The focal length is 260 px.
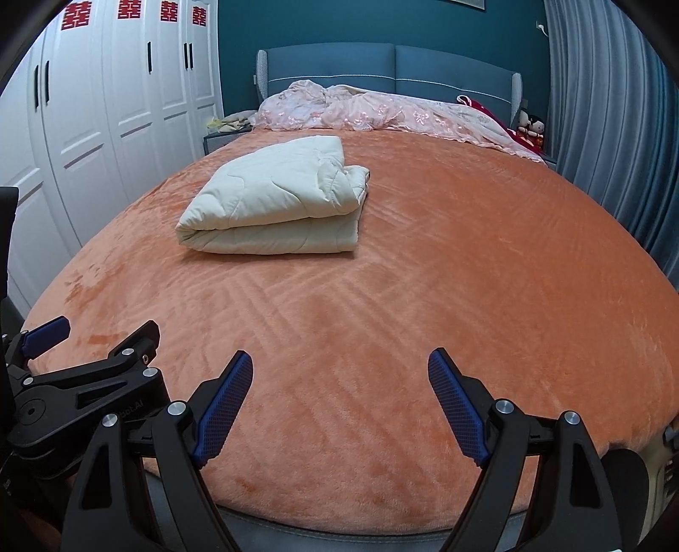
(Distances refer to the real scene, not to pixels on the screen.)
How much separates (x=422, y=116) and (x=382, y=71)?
570 mm

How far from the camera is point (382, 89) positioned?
1410 mm

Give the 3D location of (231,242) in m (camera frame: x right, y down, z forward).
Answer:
(-0.148, -0.058, 0.333)

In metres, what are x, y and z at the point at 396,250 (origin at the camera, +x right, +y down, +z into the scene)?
(0.078, -0.048, 0.359)

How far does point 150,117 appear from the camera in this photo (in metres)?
1.006

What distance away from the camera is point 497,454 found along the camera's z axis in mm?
51

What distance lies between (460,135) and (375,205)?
3.779 ft

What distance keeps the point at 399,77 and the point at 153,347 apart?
1.990 metres

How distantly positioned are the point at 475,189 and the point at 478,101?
56.74 inches

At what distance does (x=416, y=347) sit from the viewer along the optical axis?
0.238 meters

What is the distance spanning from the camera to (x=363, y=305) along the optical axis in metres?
0.281

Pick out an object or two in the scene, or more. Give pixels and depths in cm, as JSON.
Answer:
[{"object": "crumpled pink floral cover", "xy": [382, 113], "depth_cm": 118.8}, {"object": "blue headboard", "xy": [382, 68], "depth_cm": 133.6}]

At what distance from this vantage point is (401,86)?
139.0cm

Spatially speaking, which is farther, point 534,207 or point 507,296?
point 534,207

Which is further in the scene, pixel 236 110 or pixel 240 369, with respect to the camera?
pixel 236 110

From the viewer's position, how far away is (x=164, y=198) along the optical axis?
0.556m

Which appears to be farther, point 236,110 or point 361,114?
point 236,110

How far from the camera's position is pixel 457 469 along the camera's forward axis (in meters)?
0.150
